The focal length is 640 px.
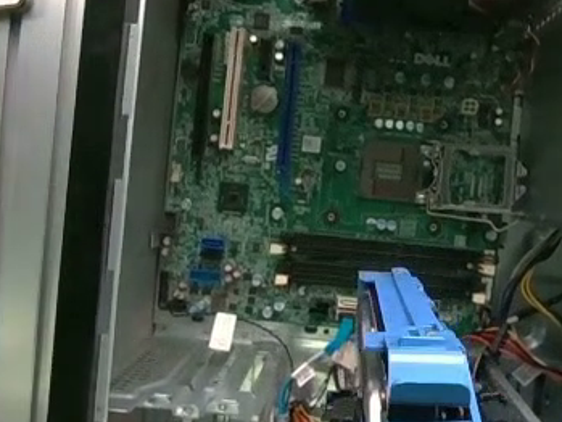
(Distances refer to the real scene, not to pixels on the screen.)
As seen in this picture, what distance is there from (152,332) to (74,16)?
0.241 metres

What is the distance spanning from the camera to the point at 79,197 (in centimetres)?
31.7

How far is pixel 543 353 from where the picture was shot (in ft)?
1.493

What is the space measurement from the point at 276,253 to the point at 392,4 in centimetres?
18.8

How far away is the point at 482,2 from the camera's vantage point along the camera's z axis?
33.4 centimetres

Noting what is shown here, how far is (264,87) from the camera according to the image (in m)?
0.454

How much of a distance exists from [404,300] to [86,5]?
21.2 cm

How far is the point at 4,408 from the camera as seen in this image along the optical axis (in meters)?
0.511

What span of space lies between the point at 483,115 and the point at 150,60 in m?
0.231

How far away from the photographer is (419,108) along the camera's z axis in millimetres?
447

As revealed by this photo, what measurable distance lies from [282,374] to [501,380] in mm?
145

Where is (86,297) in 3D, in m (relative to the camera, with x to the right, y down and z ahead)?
(-0.092, 0.041, 0.320)

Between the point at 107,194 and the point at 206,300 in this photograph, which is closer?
the point at 107,194

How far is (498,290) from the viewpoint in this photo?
0.453 meters

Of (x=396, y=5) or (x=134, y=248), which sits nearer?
(x=396, y=5)

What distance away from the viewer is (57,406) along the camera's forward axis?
0.323m

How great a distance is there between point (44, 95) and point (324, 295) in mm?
256

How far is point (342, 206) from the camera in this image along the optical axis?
0.459 meters

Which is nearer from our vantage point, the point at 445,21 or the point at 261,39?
the point at 445,21

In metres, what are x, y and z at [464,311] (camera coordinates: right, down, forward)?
(0.134, 0.073, 0.453)

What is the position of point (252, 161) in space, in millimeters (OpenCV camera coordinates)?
(-20, -35, 463)

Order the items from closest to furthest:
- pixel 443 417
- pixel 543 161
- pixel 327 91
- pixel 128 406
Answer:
pixel 443 417
pixel 128 406
pixel 543 161
pixel 327 91

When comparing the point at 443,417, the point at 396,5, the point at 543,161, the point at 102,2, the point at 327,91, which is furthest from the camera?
the point at 327,91
